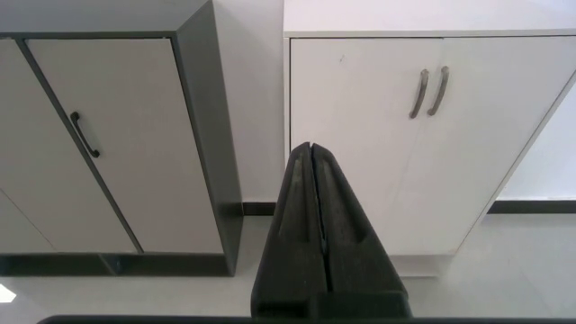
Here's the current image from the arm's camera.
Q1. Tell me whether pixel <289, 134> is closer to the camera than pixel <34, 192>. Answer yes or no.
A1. Yes.

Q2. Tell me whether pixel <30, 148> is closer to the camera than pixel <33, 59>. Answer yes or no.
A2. No.

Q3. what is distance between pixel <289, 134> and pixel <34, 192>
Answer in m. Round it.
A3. 0.69m.

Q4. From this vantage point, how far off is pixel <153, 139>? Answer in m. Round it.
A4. 0.64m.

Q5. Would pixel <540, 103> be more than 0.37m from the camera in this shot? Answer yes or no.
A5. Yes.

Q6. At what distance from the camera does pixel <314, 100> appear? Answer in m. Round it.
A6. 0.57m.

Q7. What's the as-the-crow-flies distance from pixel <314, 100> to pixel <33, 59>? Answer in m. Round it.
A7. 0.51m.

